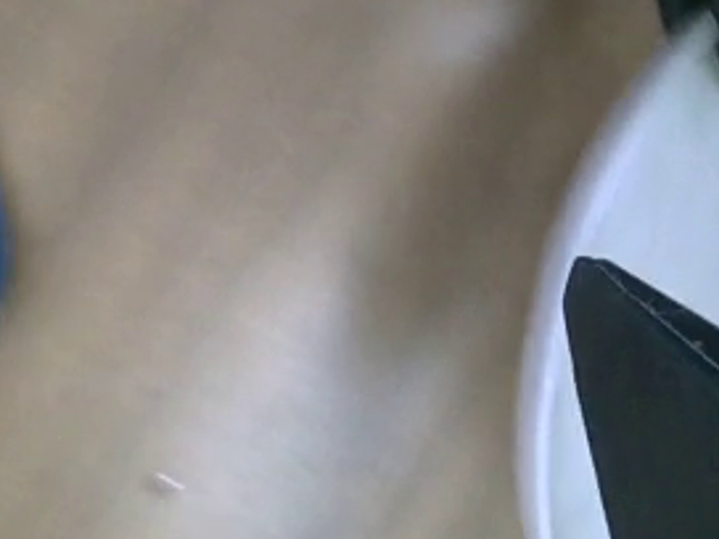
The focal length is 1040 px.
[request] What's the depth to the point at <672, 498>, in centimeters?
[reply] 11.2cm
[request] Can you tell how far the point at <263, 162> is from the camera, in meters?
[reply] 0.407m
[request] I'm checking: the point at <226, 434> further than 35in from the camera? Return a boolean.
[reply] False
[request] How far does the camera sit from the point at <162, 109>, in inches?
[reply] 16.2in
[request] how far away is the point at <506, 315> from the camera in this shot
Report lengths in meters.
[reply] 0.398m
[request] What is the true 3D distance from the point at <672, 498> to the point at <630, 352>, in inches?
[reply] 0.7in
